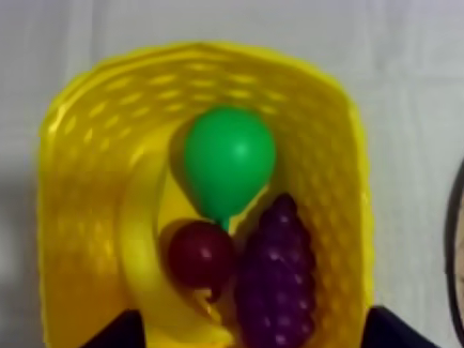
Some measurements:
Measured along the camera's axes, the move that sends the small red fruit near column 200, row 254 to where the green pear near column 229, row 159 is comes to 2.0 cm right, 6.4 cm up and 1.0 cm back.
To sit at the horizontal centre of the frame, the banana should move right.
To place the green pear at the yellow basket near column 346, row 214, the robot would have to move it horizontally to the right in the image.
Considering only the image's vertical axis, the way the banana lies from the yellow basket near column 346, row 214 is down.
